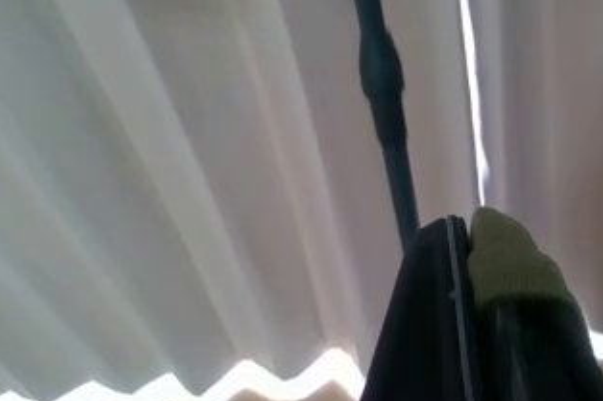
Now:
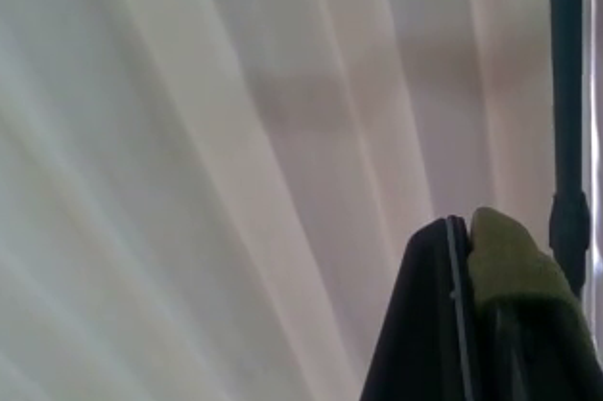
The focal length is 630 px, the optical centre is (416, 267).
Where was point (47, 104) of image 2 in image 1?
out of view
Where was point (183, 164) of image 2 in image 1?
[50, 45]
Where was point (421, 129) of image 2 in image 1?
[292, 17]
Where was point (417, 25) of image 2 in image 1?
out of view
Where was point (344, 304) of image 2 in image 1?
[233, 210]
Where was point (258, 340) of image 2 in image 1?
[148, 248]
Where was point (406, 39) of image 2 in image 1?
out of view
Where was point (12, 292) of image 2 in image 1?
out of view
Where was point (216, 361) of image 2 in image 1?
[107, 270]
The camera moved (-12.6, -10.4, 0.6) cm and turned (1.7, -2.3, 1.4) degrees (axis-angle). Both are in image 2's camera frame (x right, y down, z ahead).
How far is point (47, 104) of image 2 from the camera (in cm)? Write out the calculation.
In image 1: out of view, so can't triangulate
Depth by eye ≈ 68.1 cm
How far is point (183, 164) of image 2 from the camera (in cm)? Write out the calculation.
In image 1: (50, 45)
Lens distortion: small
Without the rotation = (50, 45) rotated by (-1.7, 2.3, -1.4) degrees = (81, 79)
Shift in x = 81 - 183 = -102 px
Pixels from centre = 81 - 416 = -335 px
Depth = (focal length * move right - pixels from centre * move ahead) / shift = (630 * (-12.6) - (-335) * 0.6) / (-102) = (-7938 - (-201)) / (-102) = -7737 / (-102) = 75.9 cm
